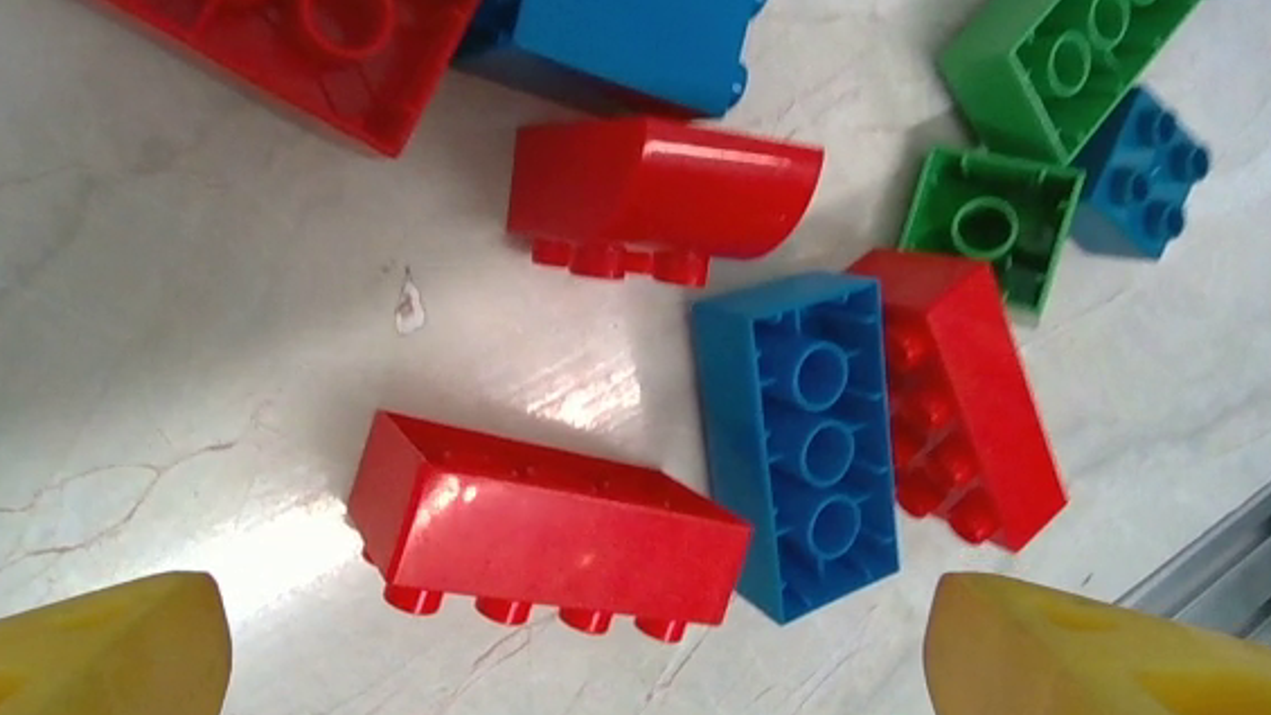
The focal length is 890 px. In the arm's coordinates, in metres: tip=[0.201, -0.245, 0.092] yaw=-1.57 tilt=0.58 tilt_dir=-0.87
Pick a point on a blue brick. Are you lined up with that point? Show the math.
Blue brick: at (787, 350)
Going straight down, the gripper lands at: (443, 499)
Offset right in the image ≈ 0.072 m
Offset up in the image ≈ 0.015 m
Image right, in the arm's axes = (cos(yaw), sin(yaw)) = (cos(-1.57), sin(-1.57)) = (0.001, -1.000)
Image up, in the arm's axes = (-sin(yaw), cos(yaw)) = (1.000, 0.001)
Move = offset right · image right + offset up · image up = 0.072 · (0.001, -1.000) + 0.015 · (1.000, 0.001) = (0.015, -0.072) m
Target = tip + move = (0.201, -0.245) + (0.015, -0.072) = (0.216, -0.317) m
Distance to move = √(0.015² + (-0.072)²) = 0.074 m
Lined up (within 0.02 m)? 0.074 ≥ 0.02, so no
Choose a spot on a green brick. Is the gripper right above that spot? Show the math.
Green brick: at (1037, 71)
Going straight down, the gripper lands at: (443, 499)
Offset right in the image ≈ 0.137 m
Offset up in the image ≈ 0.072 m
Image right, in the arm's axes = (cos(yaw), sin(yaw)) = (cos(-1.57), sin(-1.57)) = (0.001, -1.000)
Image up, in the arm's axes = (-sin(yaw), cos(yaw)) = (1.000, 0.001)
Move = offset right · image right + offset up · image up = 0.137 · (0.001, -1.000) + 0.072 · (1.000, 0.001) = (0.072, -0.137) m
Target = tip + move = (0.201, -0.245) + (0.072, -0.137) = (0.273, -0.382) m
Distance to move = √(0.072² + (-0.137)²) = 0.155 m
Lined up (within 0.02 m)? 0.155 ≥ 0.02, so no
